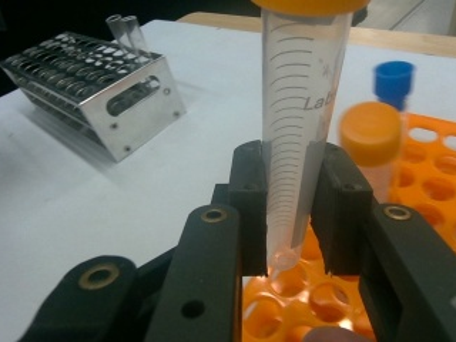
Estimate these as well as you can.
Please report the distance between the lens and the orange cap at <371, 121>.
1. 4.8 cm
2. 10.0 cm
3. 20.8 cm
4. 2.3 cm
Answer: 2
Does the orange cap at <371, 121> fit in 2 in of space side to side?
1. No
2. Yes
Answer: 2
